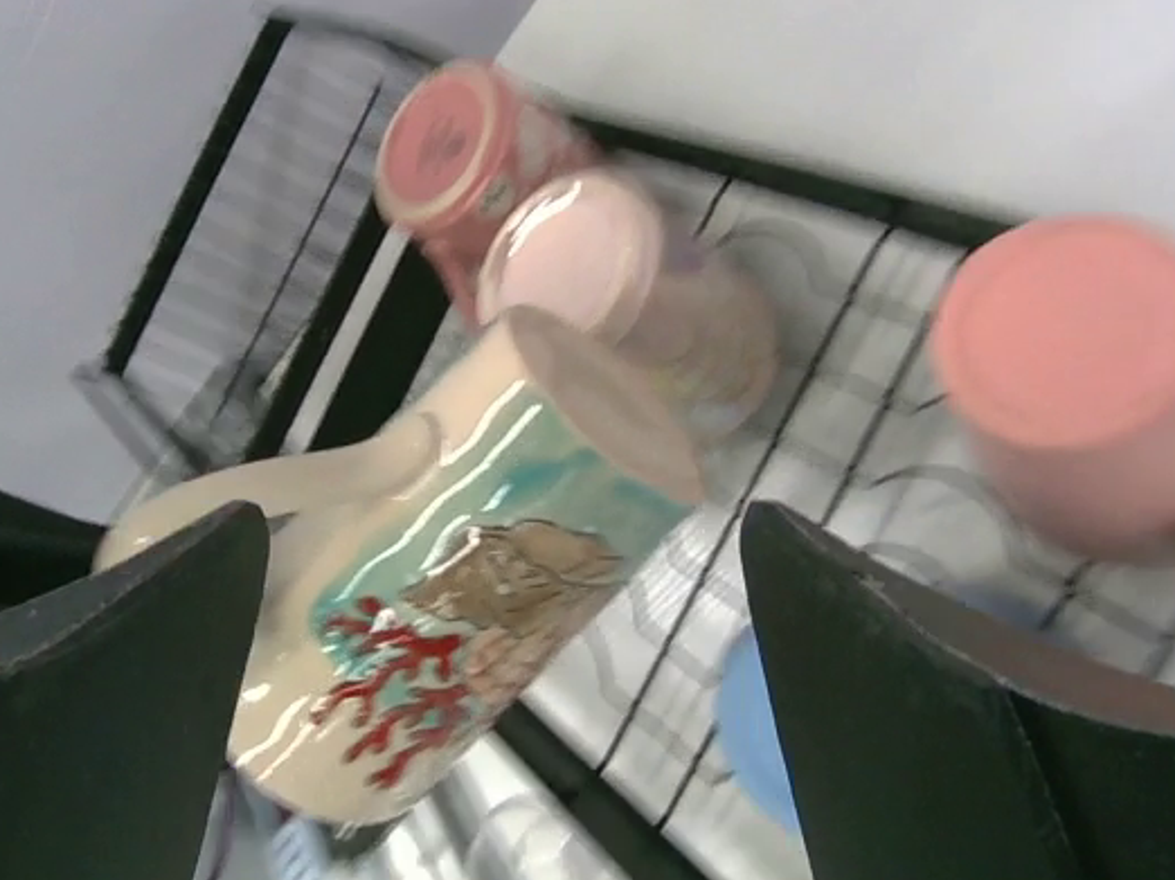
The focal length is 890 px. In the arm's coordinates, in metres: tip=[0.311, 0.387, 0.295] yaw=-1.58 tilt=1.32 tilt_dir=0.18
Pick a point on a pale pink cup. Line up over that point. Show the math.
Pale pink cup: pixel (1081, 345)
Spot straight below the gripper: (899, 655)
Error right in the image ≈ 0.087 m
Error up in the image ≈ 0.054 m
Image right, in the arm's axes = (cos(yaw), sin(yaw)) = (cos(-1.58), sin(-1.58)) = (-0.009, -1.000)
Image up, in the arm's axes = (-sin(yaw), cos(yaw)) = (1.000, -0.009)
Move = error right × image right + error up × image up = 0.087 × (-0.009, -1.000) + 0.054 × (1.000, -0.009) = (0.053, -0.087) m
Target = tip + move = (0.311, 0.387) + (0.053, -0.087) = (0.364, 0.300) m
Distance to move = √(0.053² + (-0.087)²) = 0.102 m
Already lined up (within 0.02 m)? 0.102 ≥ 0.02, so no
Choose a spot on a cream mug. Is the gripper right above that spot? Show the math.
Cream mug: pixel (451, 543)
Spot straight below the gripper: (899, 655)
Error right in the image ≈ -0.046 m
Error up in the image ≈ 0.010 m
Image right, in the arm's axes = (cos(yaw), sin(yaw)) = (cos(-1.58), sin(-1.58)) = (-0.009, -1.000)
Image up, in the arm's axes = (-sin(yaw), cos(yaw)) = (1.000, -0.009)
Move = error right × image right + error up × image up = -0.046 × (-0.009, -1.000) + 0.010 × (1.000, -0.009) = (0.010, 0.046) m
Target = tip + move = (0.311, 0.387) + (0.010, 0.046) = (0.321, 0.433) m
Distance to move = √(0.010² + 0.046²) = 0.047 m
Lined up (within 0.02 m)? 0.047 ≥ 0.02, so no
